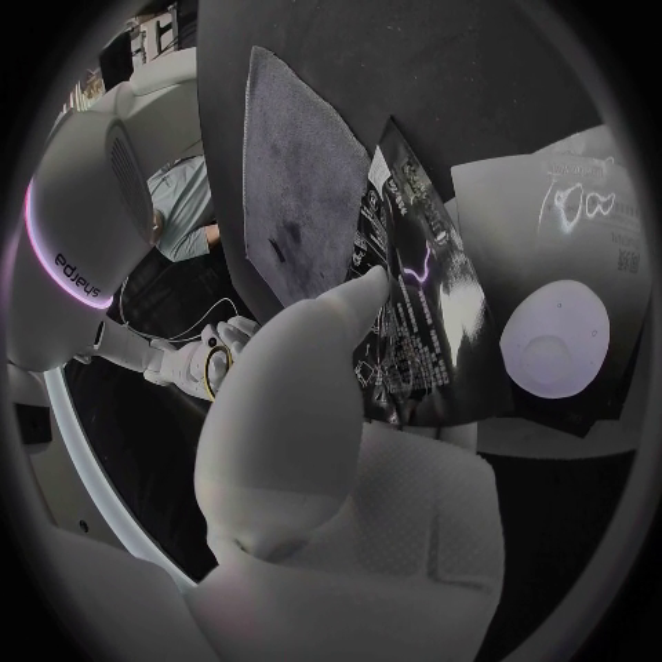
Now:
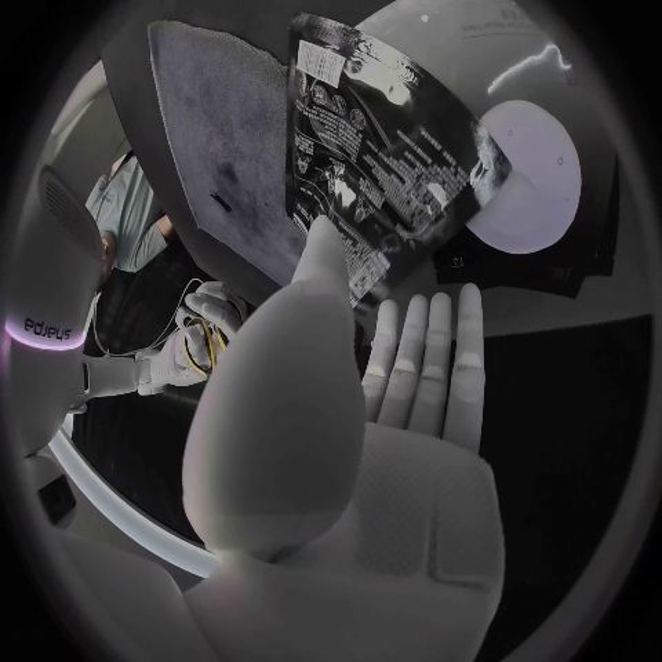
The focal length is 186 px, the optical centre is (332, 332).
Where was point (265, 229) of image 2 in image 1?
[312, 293]
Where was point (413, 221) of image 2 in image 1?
moved
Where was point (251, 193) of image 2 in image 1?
[310, 260]
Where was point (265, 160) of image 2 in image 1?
[333, 240]
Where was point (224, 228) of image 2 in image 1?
[272, 272]
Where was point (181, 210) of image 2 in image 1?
[234, 234]
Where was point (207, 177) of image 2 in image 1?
[271, 223]
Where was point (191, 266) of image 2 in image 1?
[225, 281]
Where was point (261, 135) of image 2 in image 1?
[336, 217]
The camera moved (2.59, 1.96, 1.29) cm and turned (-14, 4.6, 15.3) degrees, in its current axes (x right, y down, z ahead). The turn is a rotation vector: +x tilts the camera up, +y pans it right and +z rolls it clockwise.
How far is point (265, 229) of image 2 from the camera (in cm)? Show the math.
In image 1: (312, 293)
Lens distortion: too large to triangulate
Depth ≈ 23.4 cm
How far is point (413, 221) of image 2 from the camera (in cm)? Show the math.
In image 1: it moved, so can't triangulate
Depth ≈ 12.2 cm
